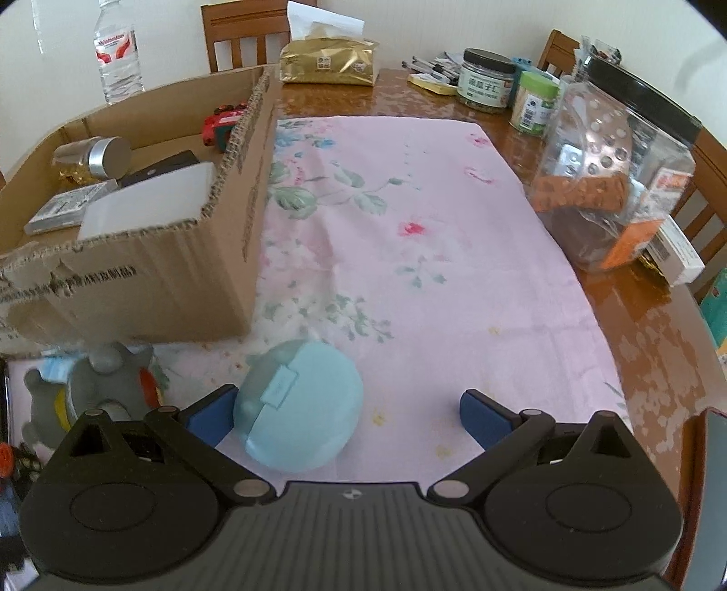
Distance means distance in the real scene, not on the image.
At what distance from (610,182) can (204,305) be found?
272 millimetres

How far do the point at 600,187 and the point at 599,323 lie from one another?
0.102 metres

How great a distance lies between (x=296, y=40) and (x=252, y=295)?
0.427m

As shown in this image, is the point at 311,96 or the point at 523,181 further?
the point at 311,96

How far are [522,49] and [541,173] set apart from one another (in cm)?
127.5

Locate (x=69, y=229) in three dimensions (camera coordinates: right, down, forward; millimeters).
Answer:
(-223, -65, 192)

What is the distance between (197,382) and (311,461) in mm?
77

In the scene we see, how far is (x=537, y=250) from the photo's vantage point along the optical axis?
0.210 m

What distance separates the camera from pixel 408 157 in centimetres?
27.1

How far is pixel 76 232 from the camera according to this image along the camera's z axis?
7.53 inches

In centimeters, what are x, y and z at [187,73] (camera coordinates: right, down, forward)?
(-60.2, -87.1, 89.7)

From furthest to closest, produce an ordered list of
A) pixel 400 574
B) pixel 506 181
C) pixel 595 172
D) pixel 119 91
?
pixel 119 91, pixel 506 181, pixel 595 172, pixel 400 574

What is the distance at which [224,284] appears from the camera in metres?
0.129

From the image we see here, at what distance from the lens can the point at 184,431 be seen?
0.245ft

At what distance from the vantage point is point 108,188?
21.2 cm

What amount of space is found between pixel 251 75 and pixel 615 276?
35.7 cm

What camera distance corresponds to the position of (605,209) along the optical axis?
182mm

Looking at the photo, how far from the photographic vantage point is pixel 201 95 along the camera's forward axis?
252 mm

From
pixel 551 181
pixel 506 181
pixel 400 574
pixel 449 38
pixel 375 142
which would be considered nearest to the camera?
pixel 400 574

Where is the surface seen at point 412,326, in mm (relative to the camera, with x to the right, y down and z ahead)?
(31, 7, 174)

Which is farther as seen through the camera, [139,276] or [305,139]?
[305,139]

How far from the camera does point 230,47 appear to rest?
828 mm

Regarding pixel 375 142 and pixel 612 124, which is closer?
pixel 612 124
